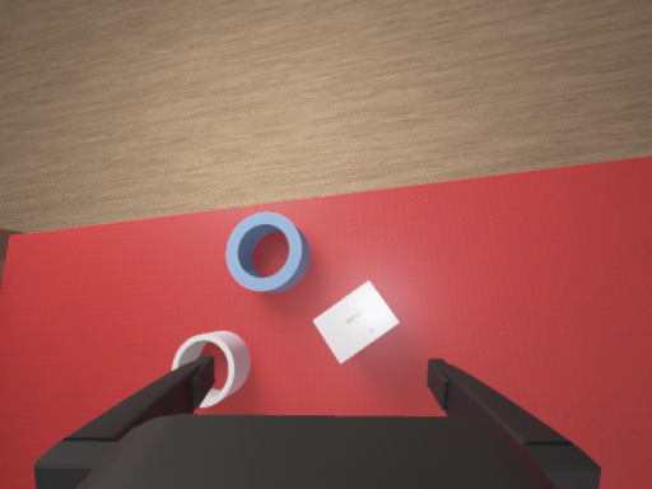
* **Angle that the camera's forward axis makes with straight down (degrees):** 15
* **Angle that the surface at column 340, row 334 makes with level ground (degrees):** 0
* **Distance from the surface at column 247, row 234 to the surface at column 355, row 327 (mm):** 204
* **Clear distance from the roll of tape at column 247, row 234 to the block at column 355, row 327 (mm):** 65
